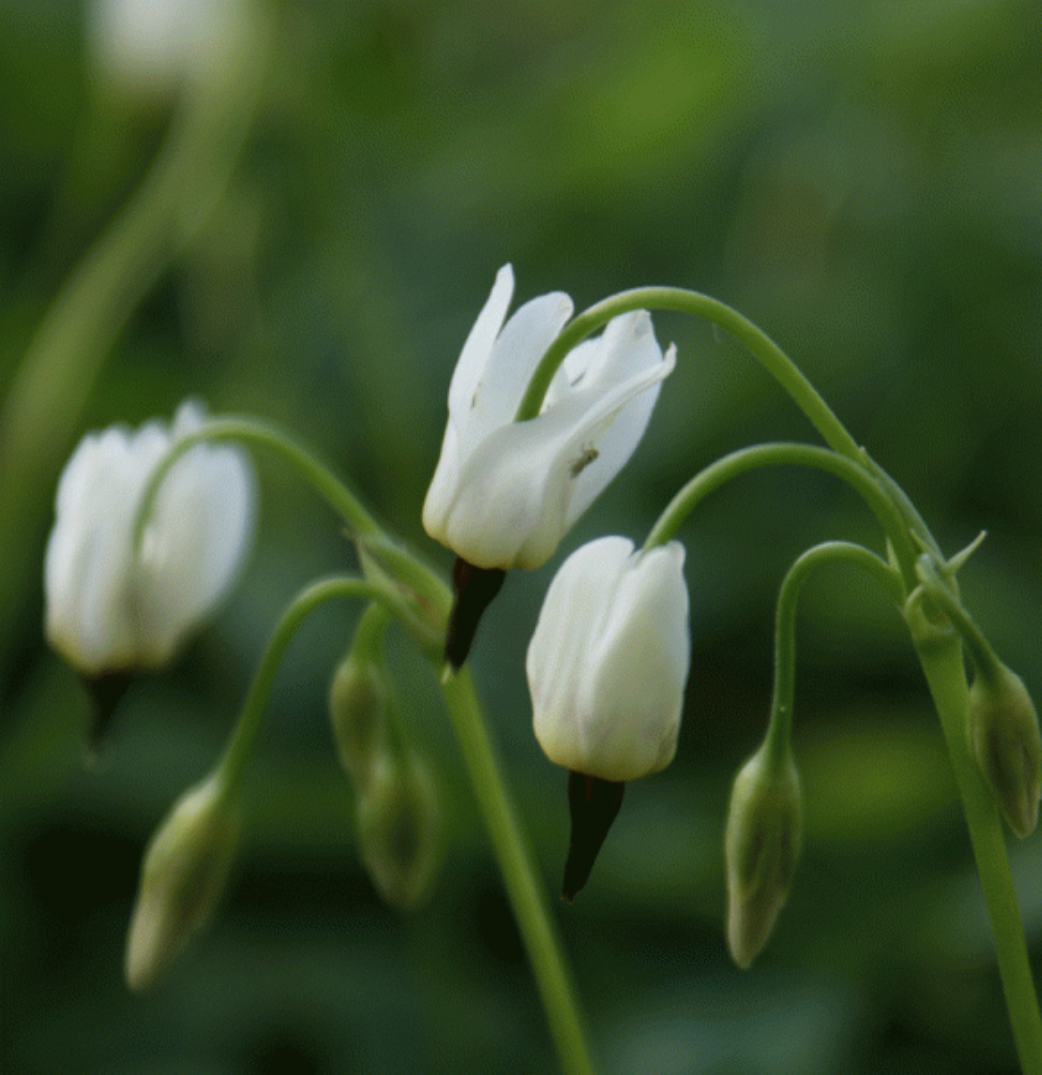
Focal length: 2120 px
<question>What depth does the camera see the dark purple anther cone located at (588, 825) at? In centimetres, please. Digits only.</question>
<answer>12.3</answer>
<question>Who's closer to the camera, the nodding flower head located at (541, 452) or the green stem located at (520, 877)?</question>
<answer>nodding flower head</answer>
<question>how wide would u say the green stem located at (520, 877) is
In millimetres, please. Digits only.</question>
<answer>2</answer>
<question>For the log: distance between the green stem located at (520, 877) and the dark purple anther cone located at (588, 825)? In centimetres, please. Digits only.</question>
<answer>2.1</answer>
